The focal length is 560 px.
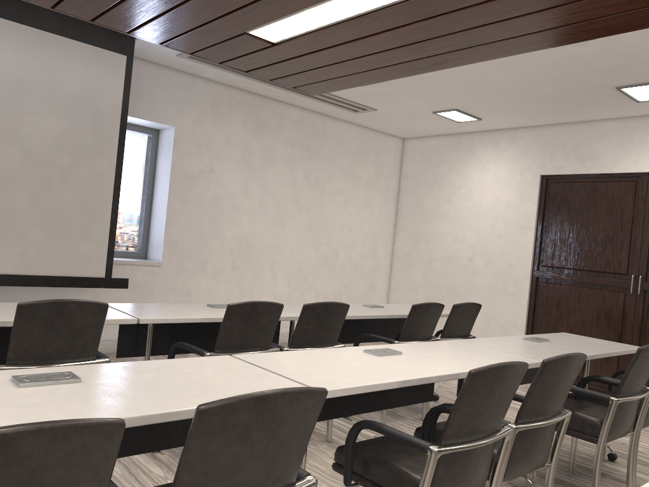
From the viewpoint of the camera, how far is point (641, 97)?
5.21 meters

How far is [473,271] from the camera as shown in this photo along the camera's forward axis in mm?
7199

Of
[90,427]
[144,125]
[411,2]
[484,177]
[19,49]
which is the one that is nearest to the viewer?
[90,427]

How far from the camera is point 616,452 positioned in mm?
4038

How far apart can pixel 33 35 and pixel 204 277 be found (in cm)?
287

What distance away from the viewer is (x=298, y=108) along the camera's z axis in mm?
6927

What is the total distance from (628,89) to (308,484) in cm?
488

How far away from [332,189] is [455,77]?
259 centimetres

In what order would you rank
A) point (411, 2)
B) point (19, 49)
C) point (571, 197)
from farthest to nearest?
point (571, 197) > point (19, 49) > point (411, 2)

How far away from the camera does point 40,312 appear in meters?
2.36

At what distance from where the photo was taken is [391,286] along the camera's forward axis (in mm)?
8216

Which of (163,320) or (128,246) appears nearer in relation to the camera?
(163,320)

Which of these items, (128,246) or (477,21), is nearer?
(477,21)

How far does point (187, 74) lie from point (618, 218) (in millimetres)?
4815

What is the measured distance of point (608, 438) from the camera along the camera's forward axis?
2.97 m

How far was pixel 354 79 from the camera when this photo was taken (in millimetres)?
3992

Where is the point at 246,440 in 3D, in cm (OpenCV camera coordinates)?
(-18, 45, 129)

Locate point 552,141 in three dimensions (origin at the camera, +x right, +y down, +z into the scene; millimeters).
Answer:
(2652, -1194, 6543)

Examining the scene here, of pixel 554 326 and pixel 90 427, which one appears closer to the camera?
pixel 90 427

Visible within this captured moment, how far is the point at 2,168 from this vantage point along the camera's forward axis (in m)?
4.29

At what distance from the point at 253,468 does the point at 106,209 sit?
3.97 m

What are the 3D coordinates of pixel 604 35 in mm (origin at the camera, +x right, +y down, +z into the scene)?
(1411, -1045, 2827)

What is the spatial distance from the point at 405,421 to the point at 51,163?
3.45m
